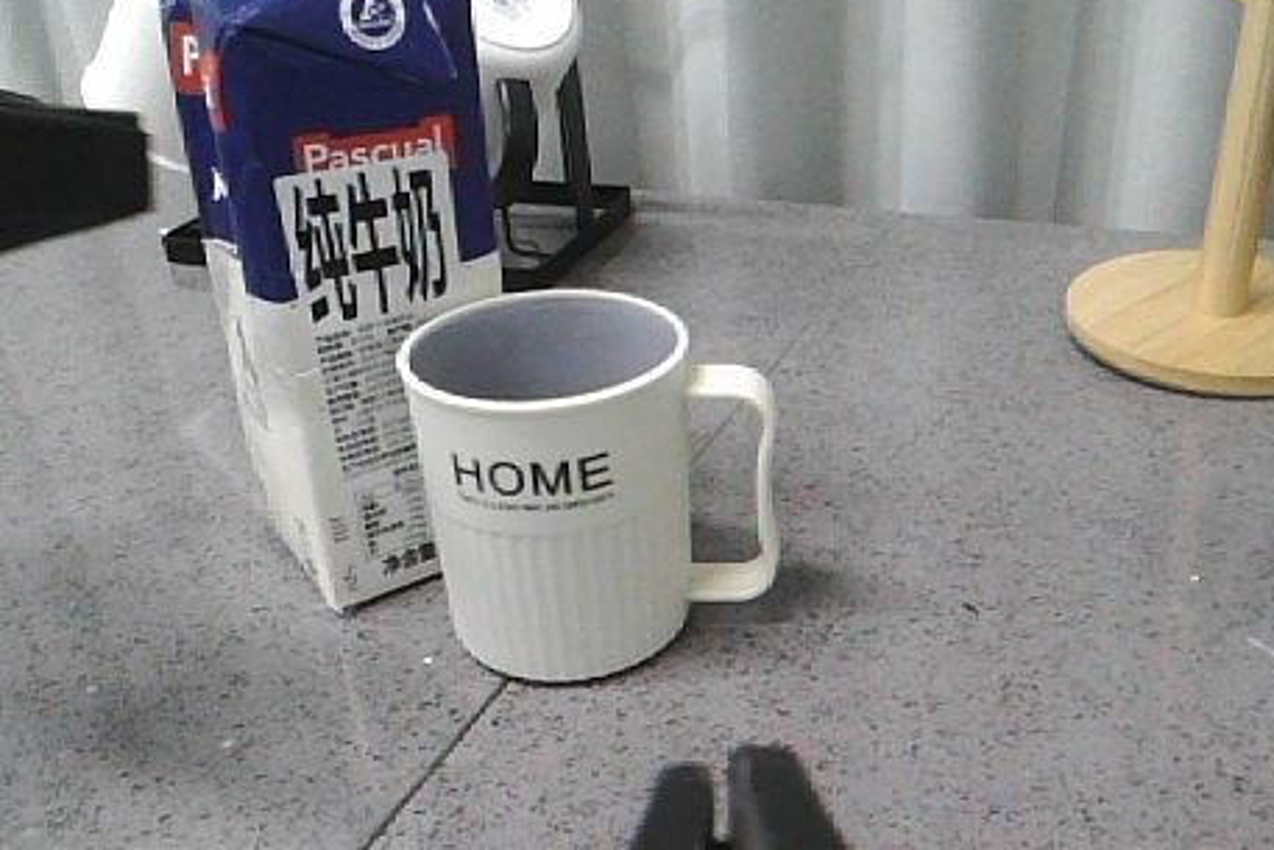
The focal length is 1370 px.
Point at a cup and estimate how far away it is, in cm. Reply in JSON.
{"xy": [597, 592], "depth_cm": 39.6}
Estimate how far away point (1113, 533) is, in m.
0.47
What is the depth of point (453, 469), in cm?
37.9
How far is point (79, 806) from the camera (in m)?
0.38
